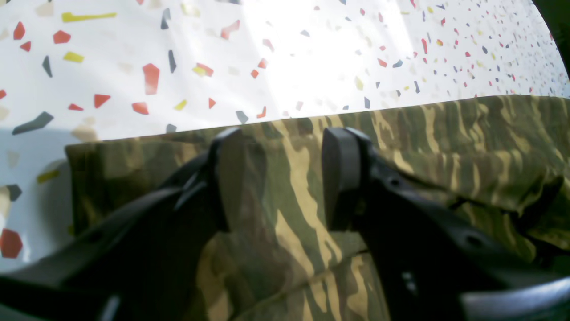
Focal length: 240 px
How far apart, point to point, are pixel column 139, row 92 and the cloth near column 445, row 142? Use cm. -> 29.1 cm.
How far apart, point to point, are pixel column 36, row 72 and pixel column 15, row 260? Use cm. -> 9.6 cm.
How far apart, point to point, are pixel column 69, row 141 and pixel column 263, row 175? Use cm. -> 10.7 cm.
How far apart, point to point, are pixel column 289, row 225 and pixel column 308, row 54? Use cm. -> 14.8 cm.
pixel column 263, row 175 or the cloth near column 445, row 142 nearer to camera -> Pixel column 263, row 175.
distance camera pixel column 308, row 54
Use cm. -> 21.3 cm.
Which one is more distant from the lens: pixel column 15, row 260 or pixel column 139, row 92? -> Pixel column 139, row 92.
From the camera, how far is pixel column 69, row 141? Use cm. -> 12.8 cm.
